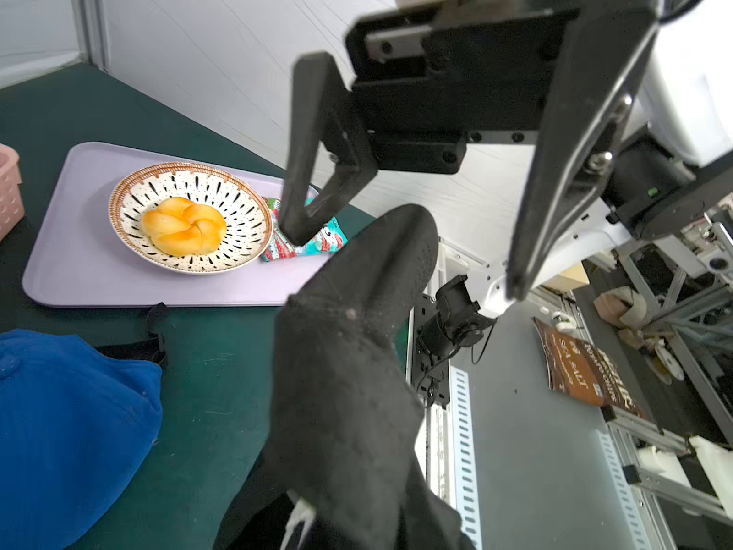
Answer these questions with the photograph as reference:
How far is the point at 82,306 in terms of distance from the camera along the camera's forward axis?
0.354 metres

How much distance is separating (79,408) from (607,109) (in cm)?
36.9

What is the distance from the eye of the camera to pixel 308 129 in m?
0.134

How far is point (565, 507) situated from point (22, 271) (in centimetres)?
80.5

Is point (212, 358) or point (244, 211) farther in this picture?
point (244, 211)

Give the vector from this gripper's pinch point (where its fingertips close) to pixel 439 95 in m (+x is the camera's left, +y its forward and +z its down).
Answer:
(-0.031, 0.045, -0.127)

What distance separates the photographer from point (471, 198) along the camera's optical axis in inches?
27.18

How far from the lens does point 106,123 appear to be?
1.695 feet

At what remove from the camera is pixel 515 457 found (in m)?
0.511

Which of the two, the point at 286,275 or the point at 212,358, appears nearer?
the point at 212,358

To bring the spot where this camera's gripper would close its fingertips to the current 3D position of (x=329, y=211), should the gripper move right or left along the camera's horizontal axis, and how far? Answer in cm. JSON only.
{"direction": "left", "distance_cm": 2.3}

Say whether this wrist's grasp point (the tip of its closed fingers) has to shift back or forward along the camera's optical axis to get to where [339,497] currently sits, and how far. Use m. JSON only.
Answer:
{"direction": "back", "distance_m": 0.035}

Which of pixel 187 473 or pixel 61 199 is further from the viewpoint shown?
pixel 61 199

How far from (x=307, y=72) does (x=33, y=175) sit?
1.623 ft

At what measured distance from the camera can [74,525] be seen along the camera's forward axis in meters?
0.247

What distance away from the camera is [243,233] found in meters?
0.497

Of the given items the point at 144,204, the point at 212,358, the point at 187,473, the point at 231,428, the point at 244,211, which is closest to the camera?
the point at 187,473

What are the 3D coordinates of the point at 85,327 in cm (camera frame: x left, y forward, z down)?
(30.8, 35.2, 5.3)

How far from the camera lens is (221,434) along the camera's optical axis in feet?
1.159

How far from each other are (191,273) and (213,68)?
0.424 m

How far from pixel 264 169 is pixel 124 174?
0.226 metres

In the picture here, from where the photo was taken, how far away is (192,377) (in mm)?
371

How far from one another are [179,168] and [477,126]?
1.600 ft

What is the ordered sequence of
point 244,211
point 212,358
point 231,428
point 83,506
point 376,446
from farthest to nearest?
point 244,211 > point 212,358 > point 231,428 > point 83,506 > point 376,446

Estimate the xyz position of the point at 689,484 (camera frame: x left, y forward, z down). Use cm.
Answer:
(-72.0, 67.1, 43.5)

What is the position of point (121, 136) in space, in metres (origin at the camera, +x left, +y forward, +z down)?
(0.401, 0.515, -0.214)

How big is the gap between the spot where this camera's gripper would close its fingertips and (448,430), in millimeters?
442
